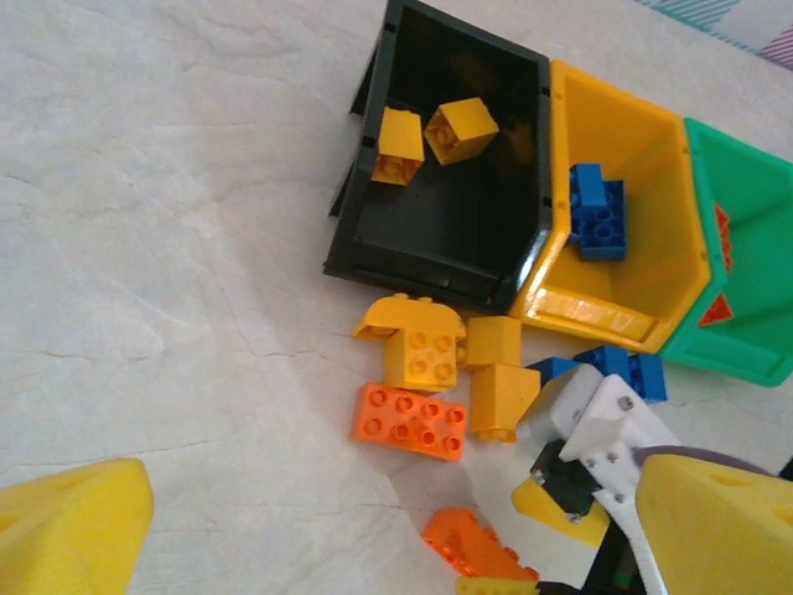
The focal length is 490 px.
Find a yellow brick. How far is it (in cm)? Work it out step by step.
Location: (504, 391)
Edge pixels: (499, 438), (507, 366)
Apparent size = √((507 − 499)² + (438 − 366)²) = 72 px
True size ≈ 4.3 cm
Distance = focal length × true size / apparent size = 490 × 4.3 / 72 = 29.3 cm
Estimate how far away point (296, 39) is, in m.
0.368
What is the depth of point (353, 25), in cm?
39.3
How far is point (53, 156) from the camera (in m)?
0.278
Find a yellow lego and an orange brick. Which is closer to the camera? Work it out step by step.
Yellow lego: pixel (461, 129), depth ≈ 34.6 cm
Orange brick: pixel (394, 418), depth ≈ 27.3 cm
Depths: 27.3 < 34.6
Closer: orange brick
